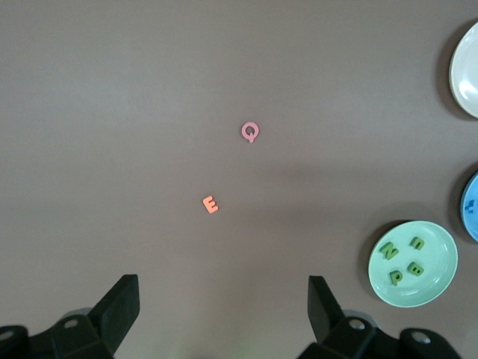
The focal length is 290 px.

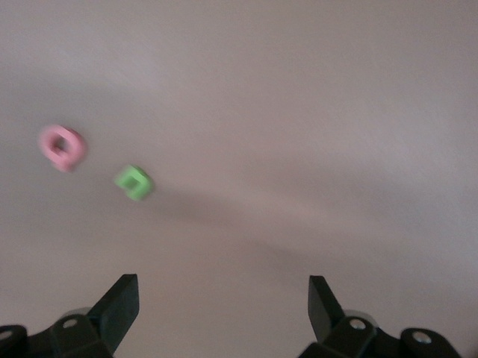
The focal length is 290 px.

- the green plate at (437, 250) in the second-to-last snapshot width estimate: 19.8 cm
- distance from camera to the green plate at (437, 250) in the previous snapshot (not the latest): 63.8 cm
